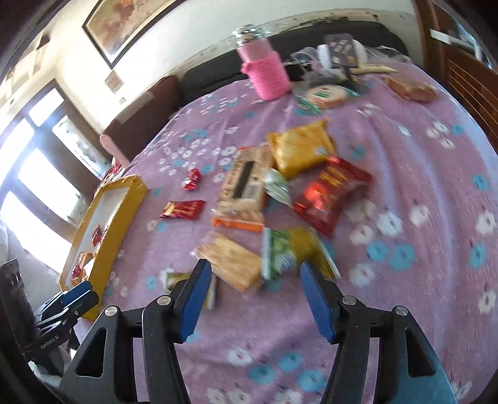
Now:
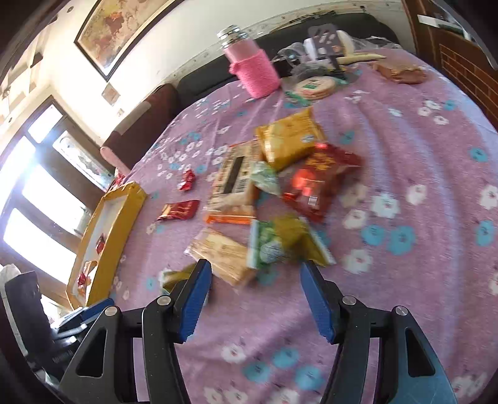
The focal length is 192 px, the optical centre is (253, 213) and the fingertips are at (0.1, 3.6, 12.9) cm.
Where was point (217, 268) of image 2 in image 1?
[225, 273]
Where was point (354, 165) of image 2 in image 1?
[363, 182]
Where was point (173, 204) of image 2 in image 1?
[177, 202]
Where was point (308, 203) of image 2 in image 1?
[318, 216]
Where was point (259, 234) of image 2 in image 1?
[271, 244]
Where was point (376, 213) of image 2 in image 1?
[381, 230]
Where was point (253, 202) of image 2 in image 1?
[262, 209]
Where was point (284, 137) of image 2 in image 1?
[297, 146]
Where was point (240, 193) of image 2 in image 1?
[250, 199]
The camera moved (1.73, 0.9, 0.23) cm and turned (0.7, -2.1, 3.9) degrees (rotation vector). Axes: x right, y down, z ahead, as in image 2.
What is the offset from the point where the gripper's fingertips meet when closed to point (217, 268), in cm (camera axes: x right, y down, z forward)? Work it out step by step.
Match in image 1: (225, 273)
Lens distortion: small
Corrected for the turn = (225, 273) rotated by (-0.7, 2.1, -3.9) degrees = (236, 277)
Disparity in x = 236 - 217 = 19 px
Pixels from centre = 236 - 253 = -17 px
Depth = (focal length * move right - pixels from centre * move ahead) / disparity = (192 * 1.73 - (-17) * 0.23) / 19 = (332.16 - (-3.91)) / 19 = 336.07 / 19 = 17.7 cm
Right of the camera ≈ -3.5 cm
Down from the camera ≈ 5.2 cm
Offset = (right, down, depth) - fingertips = (-3.5, 5.2, 17.7) - (0.1, 3.6, 12.9) = (-3.6, 1.6, 4.8) cm
Would closing now pinch that exact spot? no
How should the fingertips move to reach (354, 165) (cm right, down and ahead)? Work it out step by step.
Match in image 1: (363, 182)
Lens distortion: too large to triangulate
Estimated depth ≈ 15.2 cm
Right of the camera ≈ 9.0 cm
Down from the camera ≈ -4.4 cm
Offset = (right, down, depth) - fingertips = (9.0, -4.4, 15.2) - (0.1, 3.6, 12.9) = (8.9, -8.0, 2.3) cm
Would closing now pinch that exact spot? no
